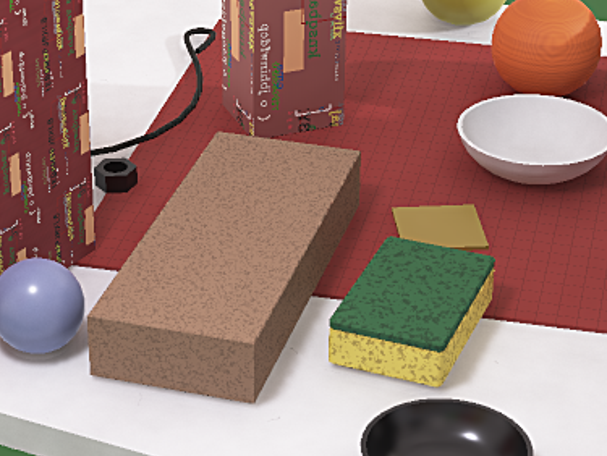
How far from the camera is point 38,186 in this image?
1150mm

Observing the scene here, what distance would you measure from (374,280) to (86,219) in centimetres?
19.8

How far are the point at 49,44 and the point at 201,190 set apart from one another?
149mm

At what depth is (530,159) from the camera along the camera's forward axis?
133.2 cm

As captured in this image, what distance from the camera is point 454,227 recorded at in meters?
1.249

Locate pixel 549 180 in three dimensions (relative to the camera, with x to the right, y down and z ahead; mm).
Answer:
(166, -32, 1284)

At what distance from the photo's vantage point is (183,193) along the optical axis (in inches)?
47.37

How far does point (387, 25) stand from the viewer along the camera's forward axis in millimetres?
1548

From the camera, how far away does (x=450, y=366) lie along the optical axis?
1.102 m

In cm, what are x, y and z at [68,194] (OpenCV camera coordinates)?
(-14.7, -2.1, 118.0)

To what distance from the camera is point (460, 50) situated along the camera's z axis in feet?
4.917

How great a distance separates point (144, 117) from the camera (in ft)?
4.585

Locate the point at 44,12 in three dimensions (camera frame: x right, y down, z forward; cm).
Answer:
(-15.2, -12.7, 110.8)

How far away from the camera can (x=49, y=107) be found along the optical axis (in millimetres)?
1137

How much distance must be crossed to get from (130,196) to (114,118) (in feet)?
0.412
